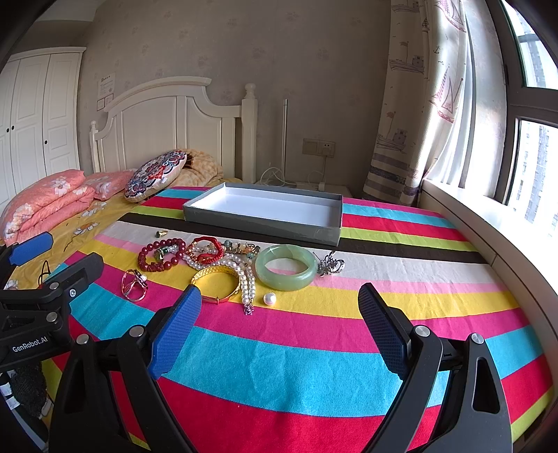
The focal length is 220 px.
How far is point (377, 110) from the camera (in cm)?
94.3
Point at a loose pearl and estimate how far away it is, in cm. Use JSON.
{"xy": [269, 299], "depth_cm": 22.1}
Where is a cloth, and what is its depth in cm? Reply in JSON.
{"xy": [296, 366], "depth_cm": 16.0}
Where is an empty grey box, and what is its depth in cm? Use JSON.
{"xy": [262, 223], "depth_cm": 35.0}
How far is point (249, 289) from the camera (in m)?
0.239
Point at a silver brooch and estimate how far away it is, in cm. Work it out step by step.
Location: (330, 265)
Edge pixels: (320, 276), (337, 258)
Apparent size = sqrt((337 - 320)**2 + (276 - 258)**2) = 25 px
Actual size ~ 3.3 cm
Depth = focal length * actual size / apparent size = 220 * 3.3 / 25 = 29.0 cm
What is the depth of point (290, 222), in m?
0.335
